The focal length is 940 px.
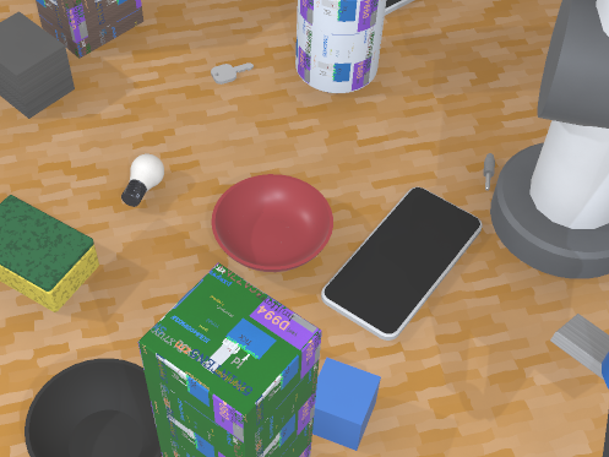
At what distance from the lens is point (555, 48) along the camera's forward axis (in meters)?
0.672

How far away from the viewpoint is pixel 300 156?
848 mm

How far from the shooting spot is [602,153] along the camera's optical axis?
0.693 meters

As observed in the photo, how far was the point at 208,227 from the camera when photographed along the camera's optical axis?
79.5cm

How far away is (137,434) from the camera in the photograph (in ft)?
2.200

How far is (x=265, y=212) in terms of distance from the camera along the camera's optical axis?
0.801 m

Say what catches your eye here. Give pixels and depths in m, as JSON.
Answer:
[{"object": "bowl", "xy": [93, 426], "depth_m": 0.673}, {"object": "bulb", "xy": [142, 178], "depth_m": 0.796}, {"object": "block", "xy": [23, 64], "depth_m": 0.833}]

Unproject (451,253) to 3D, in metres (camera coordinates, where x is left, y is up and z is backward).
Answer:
(-0.120, -0.020, -0.776)

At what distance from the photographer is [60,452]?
2.148 ft

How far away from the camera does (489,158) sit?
2.758 feet

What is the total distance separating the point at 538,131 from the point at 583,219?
0.486 feet

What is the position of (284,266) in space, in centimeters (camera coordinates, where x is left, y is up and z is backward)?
(1.5, -3.0, -73.9)
